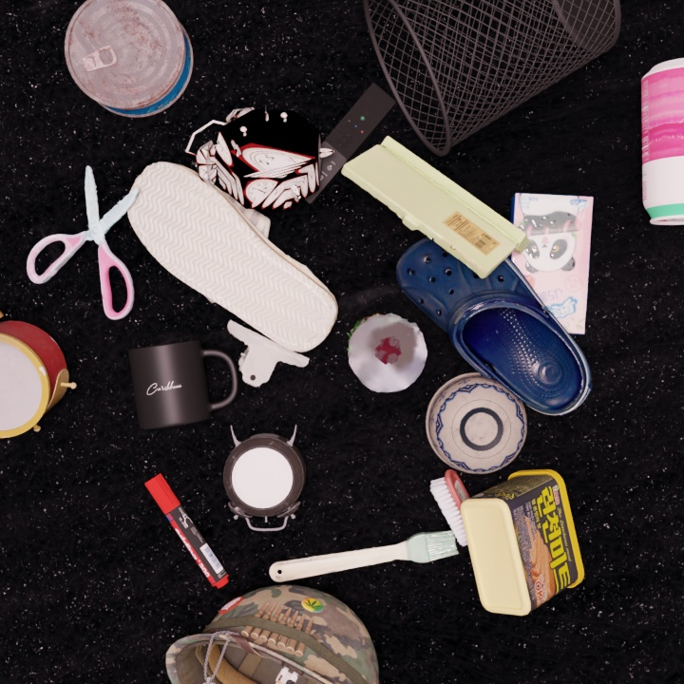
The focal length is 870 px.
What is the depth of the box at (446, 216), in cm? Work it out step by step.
Edge pixels: (360, 154), (506, 258)
Physical size across the line of sight ≈ 18.7 cm
Apparent size = √((506 - 360)² + (258 - 154)²) = 179 px
Depth = focal length × physical size / apparent size = 870 × 18.7 / 179 = 90.9 cm
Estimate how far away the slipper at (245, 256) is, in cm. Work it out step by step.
Edge pixels: (133, 185), (330, 332)
Physical size across the line of sight ≈ 27.2 cm
Apparent size = √((330 - 133)² + (332 - 185)²) = 246 px
Depth = focal length × physical size / apparent size = 870 × 27.2 / 246 = 96.2 cm
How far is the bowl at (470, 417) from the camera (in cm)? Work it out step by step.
Edge pixels: (476, 372), (476, 474)
Physical size across the line of sight ≈ 11.3 cm
Apparent size = 474 - 372 = 102 px
Depth = focal length × physical size / apparent size = 870 × 11.3 / 102 = 96.4 cm
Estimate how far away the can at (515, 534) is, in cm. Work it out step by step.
Edge pixels: (511, 473), (541, 605)
Physical size across the line of sight ≈ 14.5 cm
Apparent size = √((541 - 511)² + (605 - 473)²) = 135 px
Depth = focal length × physical size / apparent size = 870 × 14.5 / 135 = 93.4 cm
